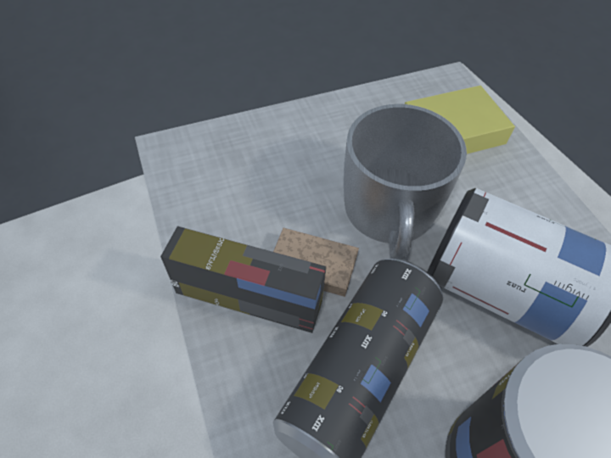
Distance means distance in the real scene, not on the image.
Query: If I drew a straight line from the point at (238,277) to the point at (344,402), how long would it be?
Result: 10.0cm.
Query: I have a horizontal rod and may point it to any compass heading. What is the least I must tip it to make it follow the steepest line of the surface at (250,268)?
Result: 0 degrees.
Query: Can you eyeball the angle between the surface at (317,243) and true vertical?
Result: 90 degrees.
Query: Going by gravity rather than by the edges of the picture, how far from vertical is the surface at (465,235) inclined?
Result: 57 degrees.
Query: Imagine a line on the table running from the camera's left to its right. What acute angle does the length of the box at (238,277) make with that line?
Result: 17 degrees.
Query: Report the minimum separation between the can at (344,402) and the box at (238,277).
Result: 1.5cm.
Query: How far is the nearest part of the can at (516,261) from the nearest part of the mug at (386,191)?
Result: 0.9cm.
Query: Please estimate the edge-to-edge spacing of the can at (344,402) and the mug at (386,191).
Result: 0.7cm.
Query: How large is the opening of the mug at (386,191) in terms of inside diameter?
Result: 7.9cm.
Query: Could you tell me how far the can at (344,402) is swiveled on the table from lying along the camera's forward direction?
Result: 30 degrees.
